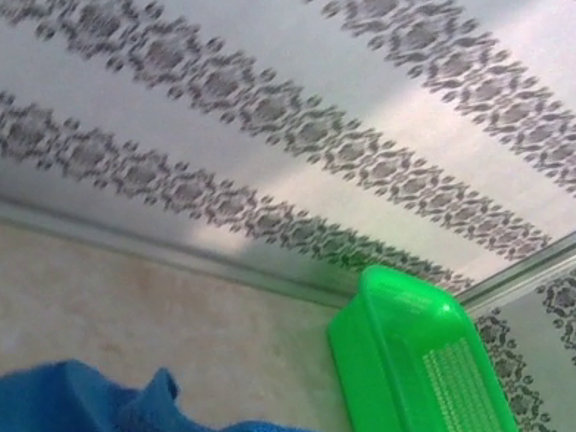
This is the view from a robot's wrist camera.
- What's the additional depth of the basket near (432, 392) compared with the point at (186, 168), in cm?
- Depth difference is 26.6 cm.
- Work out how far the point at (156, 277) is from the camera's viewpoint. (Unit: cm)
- Its depth is about 61.2 cm.
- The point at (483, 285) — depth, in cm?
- Roughly 97.1 cm.
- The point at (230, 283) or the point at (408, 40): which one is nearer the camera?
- The point at (408, 40), it seems.
